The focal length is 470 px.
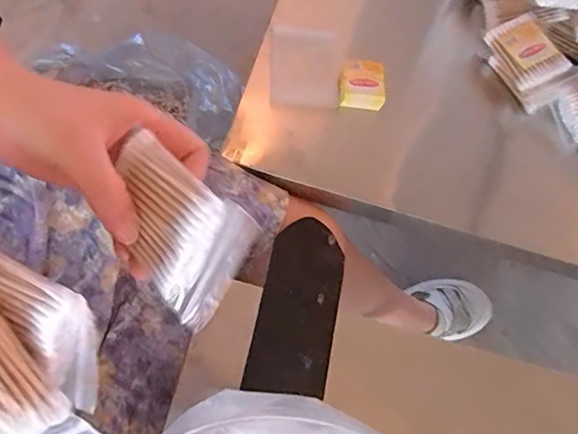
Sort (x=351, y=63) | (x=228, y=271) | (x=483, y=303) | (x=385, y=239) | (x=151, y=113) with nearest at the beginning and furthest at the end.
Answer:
(x=228, y=271) < (x=151, y=113) < (x=351, y=63) < (x=483, y=303) < (x=385, y=239)

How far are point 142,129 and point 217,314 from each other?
0.883ft

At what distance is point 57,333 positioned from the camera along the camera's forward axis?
183 millimetres

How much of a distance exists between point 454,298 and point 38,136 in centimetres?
79.6

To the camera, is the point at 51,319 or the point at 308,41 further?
the point at 308,41

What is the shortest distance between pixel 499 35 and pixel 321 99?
0.198m

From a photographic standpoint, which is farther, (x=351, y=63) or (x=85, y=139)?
(x=351, y=63)

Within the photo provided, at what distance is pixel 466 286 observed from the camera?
2.855ft

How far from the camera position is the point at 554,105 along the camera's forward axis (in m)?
0.491

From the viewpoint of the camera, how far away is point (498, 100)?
0.521 m

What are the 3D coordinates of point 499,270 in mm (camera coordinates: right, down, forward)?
(390, 96, 939)

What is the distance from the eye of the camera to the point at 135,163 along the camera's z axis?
9.26 inches

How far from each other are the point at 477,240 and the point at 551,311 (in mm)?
277

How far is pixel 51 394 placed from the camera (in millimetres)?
186

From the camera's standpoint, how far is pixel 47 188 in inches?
13.51

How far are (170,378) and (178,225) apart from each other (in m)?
0.232

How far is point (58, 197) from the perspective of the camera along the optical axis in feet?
1.144

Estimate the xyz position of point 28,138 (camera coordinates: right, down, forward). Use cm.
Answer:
(-12.9, -3.9, 21.5)

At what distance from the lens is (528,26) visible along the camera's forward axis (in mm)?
493

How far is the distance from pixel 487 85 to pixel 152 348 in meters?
0.443

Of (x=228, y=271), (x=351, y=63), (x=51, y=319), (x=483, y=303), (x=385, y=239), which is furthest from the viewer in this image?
(x=385, y=239)

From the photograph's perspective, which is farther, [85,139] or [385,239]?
[385,239]

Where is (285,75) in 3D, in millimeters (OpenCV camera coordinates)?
(-6, -146, 471)
